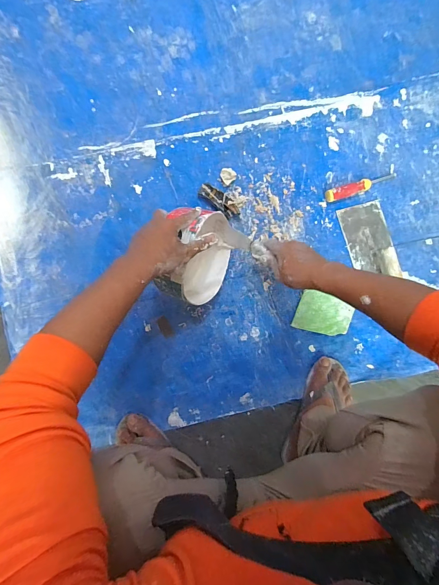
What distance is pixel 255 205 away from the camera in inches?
27.98

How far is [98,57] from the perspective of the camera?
69.3 centimetres

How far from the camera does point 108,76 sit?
2.279 ft

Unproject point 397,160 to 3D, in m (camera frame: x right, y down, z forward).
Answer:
(0.423, -0.315, 0.741)

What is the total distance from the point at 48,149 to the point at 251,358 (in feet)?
2.095

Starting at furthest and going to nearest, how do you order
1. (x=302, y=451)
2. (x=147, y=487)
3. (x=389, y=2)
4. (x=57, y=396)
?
(x=389, y=2), (x=302, y=451), (x=147, y=487), (x=57, y=396)

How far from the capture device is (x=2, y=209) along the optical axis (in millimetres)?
664

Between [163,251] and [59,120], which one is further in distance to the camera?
[59,120]

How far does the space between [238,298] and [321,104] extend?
0.495m

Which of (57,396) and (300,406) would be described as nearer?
(57,396)

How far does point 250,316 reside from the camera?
69.7 cm

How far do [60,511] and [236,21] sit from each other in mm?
946

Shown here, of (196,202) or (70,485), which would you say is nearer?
(70,485)

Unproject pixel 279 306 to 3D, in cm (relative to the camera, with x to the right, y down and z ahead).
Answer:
(13.6, 3.2, 70.3)

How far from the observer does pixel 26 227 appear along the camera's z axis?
2.179 ft

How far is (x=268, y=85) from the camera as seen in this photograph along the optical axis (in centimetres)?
72.2

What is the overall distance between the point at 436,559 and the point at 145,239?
436 mm

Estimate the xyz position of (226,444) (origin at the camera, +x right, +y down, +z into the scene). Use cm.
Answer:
(1.6, 33.2, 68.1)

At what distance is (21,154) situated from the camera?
66.9 centimetres

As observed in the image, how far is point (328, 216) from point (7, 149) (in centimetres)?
72.3

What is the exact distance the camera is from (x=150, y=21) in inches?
27.83

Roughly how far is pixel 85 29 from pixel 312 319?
2.695 feet

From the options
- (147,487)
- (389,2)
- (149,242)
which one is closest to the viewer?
(147,487)
